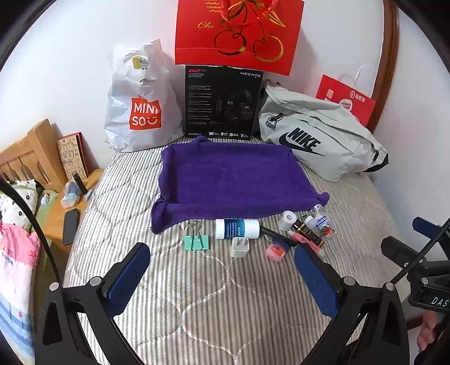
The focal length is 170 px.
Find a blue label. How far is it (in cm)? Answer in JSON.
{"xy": [235, 227], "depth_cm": 28.5}
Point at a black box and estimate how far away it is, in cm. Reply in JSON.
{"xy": [222, 95], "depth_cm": 42.1}
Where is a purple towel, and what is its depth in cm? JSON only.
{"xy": [208, 179], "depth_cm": 39.7}
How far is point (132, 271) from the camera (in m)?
0.080
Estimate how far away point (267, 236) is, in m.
0.314
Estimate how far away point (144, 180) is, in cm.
38.8
